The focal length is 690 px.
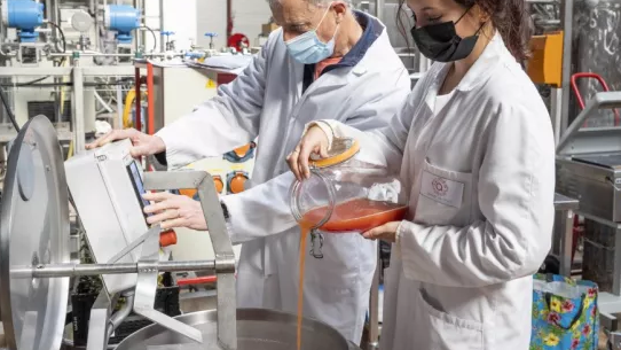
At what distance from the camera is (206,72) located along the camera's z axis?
3.13 metres

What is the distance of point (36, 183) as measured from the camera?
3.01 feet

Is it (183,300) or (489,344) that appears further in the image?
(183,300)

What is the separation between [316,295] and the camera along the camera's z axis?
1.77 meters

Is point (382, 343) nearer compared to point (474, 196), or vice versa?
point (474, 196)

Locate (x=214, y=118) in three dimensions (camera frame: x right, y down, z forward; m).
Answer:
(-0.26, -0.16, 1.90)

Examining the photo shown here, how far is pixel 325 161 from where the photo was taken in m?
1.29

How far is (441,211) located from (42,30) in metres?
3.76

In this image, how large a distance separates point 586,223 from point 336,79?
2002mm

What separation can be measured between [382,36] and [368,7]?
2.86m

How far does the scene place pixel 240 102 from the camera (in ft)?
6.33

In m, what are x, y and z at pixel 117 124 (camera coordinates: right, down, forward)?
(-1.50, -0.39, 5.32)

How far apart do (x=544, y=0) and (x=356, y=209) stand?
8.12 ft

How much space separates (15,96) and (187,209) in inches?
136

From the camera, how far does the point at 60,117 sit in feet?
13.5

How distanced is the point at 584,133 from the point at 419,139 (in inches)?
75.4

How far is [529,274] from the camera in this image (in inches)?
46.7

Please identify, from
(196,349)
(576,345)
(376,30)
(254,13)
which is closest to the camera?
(196,349)

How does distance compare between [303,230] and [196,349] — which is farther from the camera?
[303,230]

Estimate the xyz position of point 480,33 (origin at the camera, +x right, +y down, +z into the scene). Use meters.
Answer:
(0.30, -0.25, 1.21)

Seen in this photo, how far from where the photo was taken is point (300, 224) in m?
1.33

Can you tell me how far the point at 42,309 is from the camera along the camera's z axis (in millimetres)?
973

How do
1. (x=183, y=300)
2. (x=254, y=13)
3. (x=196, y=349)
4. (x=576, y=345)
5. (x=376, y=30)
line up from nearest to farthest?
(x=196, y=349) → (x=376, y=30) → (x=576, y=345) → (x=183, y=300) → (x=254, y=13)
